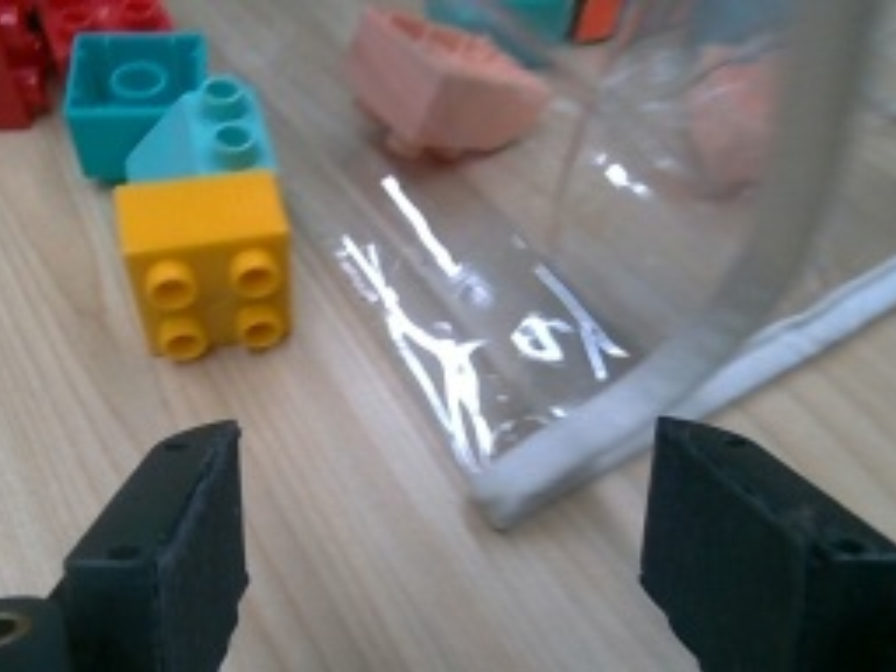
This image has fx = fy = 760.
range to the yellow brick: 14.4 cm
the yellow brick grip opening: 3.0 cm
